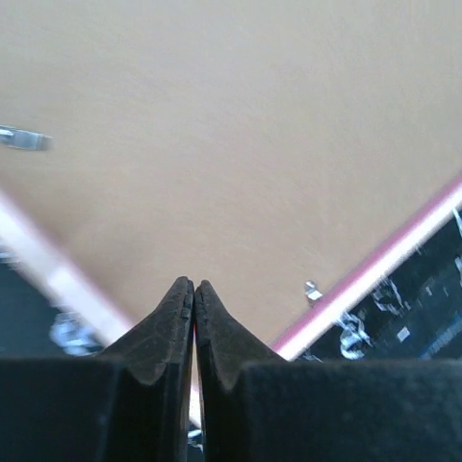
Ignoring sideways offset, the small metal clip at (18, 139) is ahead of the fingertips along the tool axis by 7 centimeters.
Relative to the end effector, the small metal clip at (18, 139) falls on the left.
